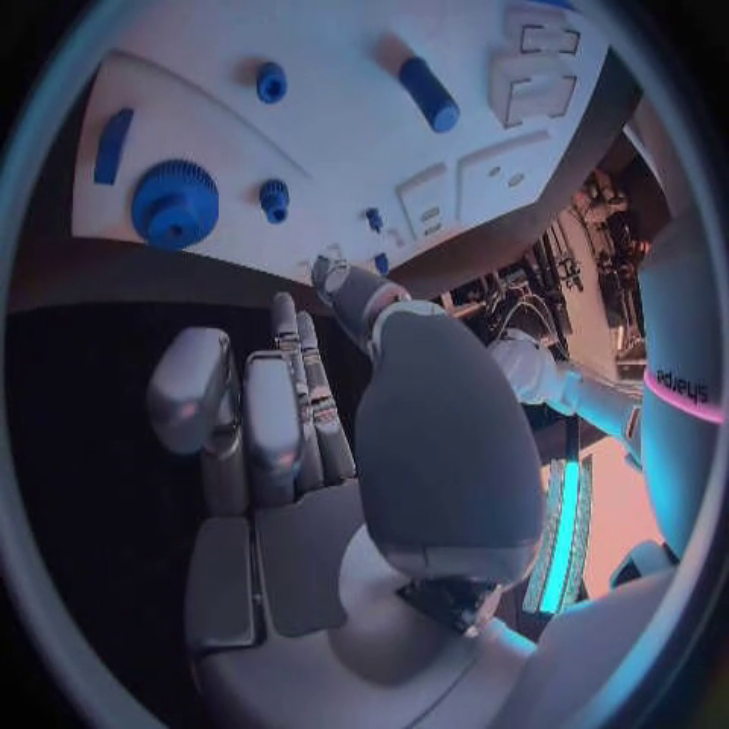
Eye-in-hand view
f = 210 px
Between the spot at (424,151) and the spot at (309,233), the one closer to the camera is the spot at (424,151).
The distance from the camera to the spot at (307,179) is 13cm.
The depth of the spot at (383,265) is 29cm.
